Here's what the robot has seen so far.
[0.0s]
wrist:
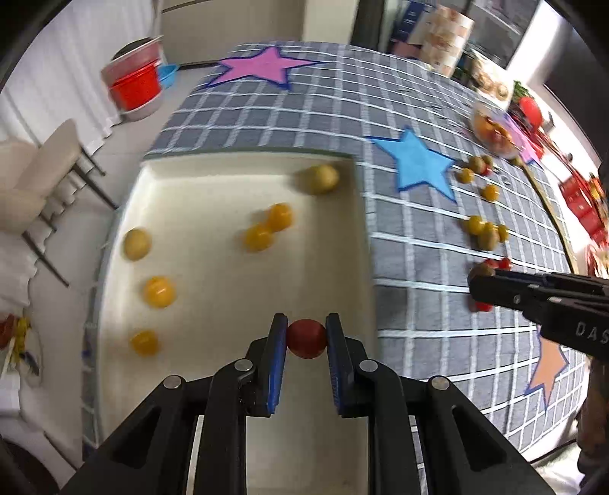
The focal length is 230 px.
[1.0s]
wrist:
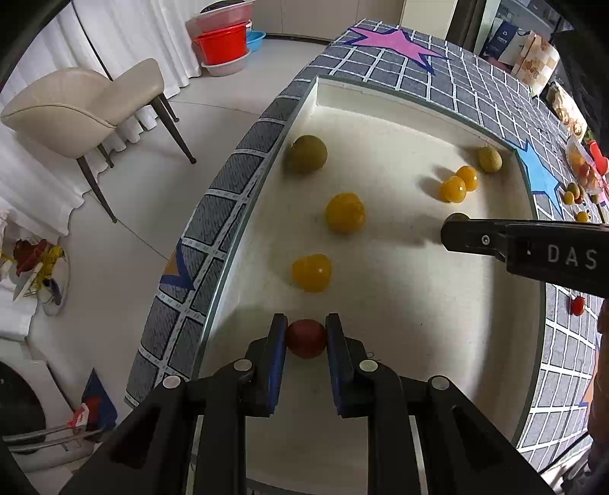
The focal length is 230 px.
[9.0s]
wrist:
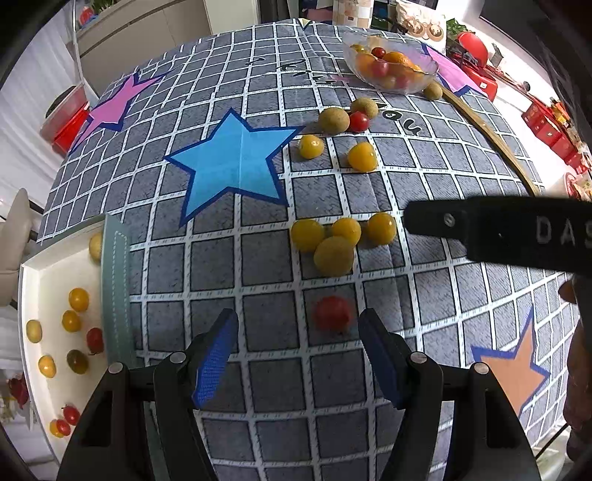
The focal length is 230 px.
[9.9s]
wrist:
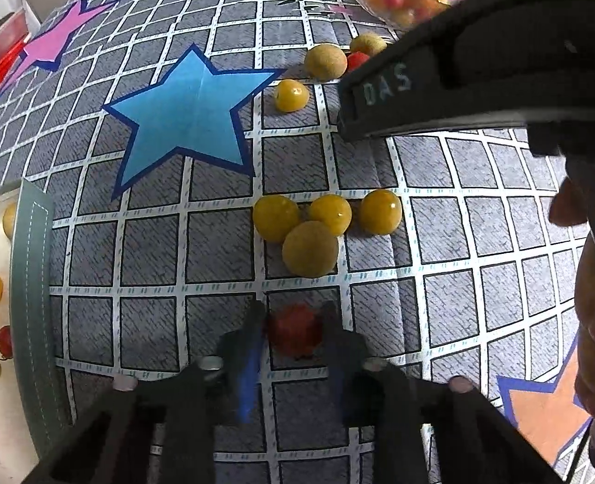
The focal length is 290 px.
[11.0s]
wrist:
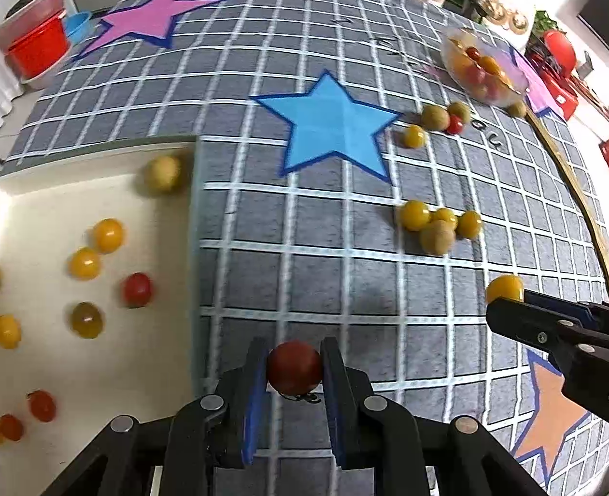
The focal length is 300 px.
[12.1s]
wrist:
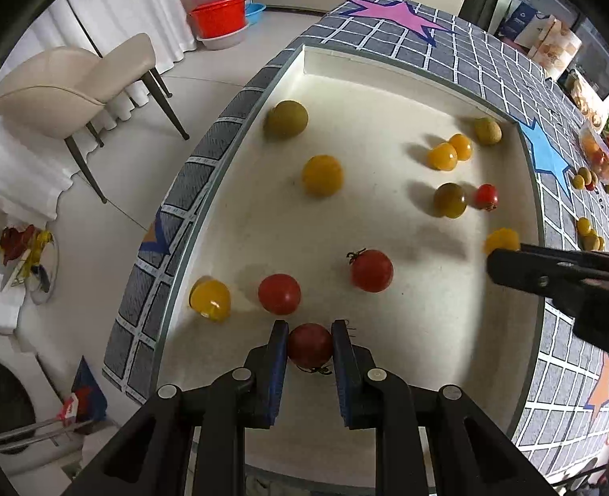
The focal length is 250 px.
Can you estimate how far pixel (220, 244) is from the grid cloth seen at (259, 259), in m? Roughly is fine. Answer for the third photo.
roughly 0.03 meters

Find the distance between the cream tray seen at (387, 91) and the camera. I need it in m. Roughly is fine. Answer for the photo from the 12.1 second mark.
roughly 0.18 meters

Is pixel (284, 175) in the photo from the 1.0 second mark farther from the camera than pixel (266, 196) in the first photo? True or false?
false

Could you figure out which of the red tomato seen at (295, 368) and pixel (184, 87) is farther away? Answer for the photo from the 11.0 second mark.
pixel (184, 87)

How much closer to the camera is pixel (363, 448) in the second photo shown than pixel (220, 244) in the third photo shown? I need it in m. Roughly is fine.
0.05 meters

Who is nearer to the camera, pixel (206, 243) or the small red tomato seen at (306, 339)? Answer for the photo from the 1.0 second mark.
the small red tomato seen at (306, 339)

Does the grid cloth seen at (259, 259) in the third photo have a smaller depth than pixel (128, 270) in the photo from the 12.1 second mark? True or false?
true

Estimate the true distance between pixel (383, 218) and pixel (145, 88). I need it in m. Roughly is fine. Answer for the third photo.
roughly 0.42 meters

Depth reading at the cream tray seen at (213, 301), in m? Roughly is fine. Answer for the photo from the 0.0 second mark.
roughly 0.17 meters

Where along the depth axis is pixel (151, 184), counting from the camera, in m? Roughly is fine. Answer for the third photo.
roughly 0.17 meters

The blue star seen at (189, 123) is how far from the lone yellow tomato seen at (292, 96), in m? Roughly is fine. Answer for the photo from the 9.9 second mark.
roughly 0.07 meters

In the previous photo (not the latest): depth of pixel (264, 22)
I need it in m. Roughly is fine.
roughly 0.28 meters

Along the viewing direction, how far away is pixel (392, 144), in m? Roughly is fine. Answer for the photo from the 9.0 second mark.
roughly 0.18 meters

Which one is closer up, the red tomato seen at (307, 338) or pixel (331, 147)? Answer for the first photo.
the red tomato seen at (307, 338)

